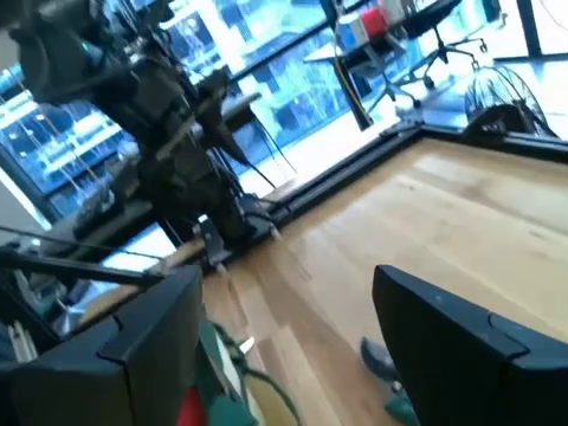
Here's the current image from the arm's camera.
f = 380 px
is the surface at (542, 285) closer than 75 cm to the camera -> Yes.
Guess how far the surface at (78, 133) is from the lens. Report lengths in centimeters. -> 303 cm.
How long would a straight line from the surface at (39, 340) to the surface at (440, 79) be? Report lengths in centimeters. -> 355 cm.
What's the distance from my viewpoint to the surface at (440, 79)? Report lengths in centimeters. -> 337 cm.
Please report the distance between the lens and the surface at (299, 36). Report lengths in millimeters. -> 3441 mm.
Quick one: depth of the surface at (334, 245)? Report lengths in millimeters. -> 541 mm.
